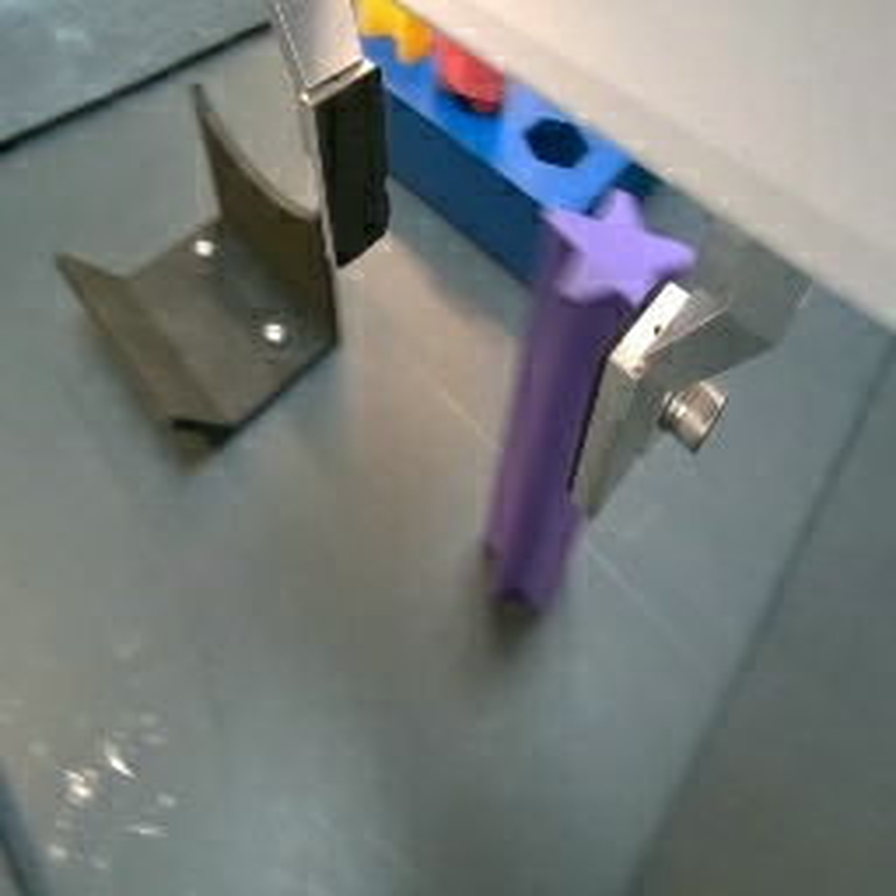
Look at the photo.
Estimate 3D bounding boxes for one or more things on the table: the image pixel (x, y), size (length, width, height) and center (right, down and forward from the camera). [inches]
- black metal bracket: [239, 309], [4.6, 4.2, 2.3], [-5.5, -2.7, 12.0] in

